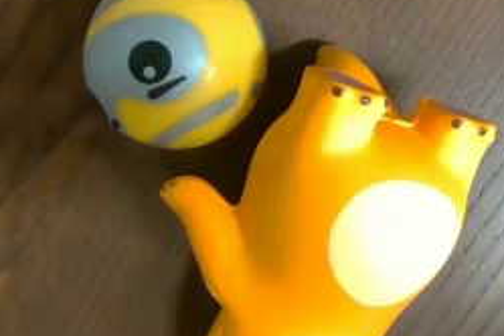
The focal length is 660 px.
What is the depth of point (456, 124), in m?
0.186
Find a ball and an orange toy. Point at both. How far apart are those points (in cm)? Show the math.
Ball: at (173, 55), depth ≈ 18.9 cm
Orange toy: at (330, 243), depth ≈ 17.8 cm
Offset in the image plane ≈ 6.8 cm
Depth offset = 18.9 - 17.8 = 1.1 cm
Distance = √(offset in the image plane² + depth offset²) = √(6.8² + 1.1²) = 6.9 cm
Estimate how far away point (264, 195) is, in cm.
18.9
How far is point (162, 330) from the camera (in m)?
0.256
